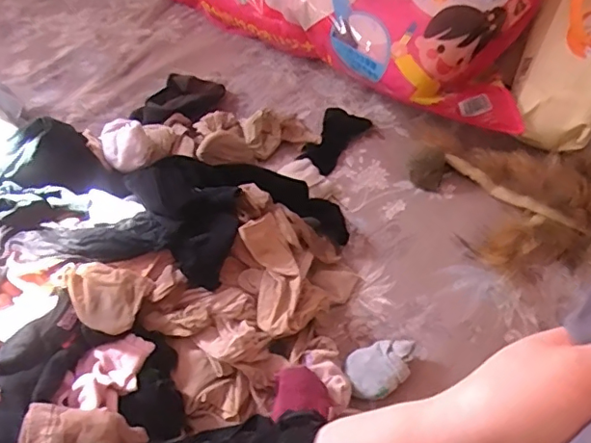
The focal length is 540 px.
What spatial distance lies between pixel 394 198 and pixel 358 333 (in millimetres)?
224

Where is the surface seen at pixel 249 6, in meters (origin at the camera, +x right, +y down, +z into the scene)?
(-0.079, -0.366, 0.921)

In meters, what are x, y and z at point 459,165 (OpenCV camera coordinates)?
(0.238, -0.082, 0.790)

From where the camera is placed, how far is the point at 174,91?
912 millimetres

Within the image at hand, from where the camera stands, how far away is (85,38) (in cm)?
103.3

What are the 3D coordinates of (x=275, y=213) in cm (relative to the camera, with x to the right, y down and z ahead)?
(-2.5, -1.0, 66.4)

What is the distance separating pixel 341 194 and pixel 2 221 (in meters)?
0.44

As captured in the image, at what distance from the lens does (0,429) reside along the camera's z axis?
474 mm

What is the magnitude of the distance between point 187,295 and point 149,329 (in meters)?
0.05

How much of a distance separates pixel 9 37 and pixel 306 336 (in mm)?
809

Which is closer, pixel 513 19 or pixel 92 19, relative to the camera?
pixel 513 19

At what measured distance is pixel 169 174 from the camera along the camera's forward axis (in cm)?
64.1

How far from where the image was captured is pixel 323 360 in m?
0.60

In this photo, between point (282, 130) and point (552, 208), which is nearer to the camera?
point (552, 208)

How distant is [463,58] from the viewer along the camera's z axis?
2.455ft

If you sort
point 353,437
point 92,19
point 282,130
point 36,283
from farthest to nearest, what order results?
point 92,19 → point 282,130 → point 36,283 → point 353,437

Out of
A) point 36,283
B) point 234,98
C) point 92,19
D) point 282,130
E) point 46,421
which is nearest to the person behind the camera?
point 46,421

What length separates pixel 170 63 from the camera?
999mm

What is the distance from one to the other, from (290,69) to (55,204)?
0.51 m

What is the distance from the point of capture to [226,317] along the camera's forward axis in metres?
0.59

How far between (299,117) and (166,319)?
0.43 metres

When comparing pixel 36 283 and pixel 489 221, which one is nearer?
pixel 36 283

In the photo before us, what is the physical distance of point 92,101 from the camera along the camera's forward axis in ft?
3.10
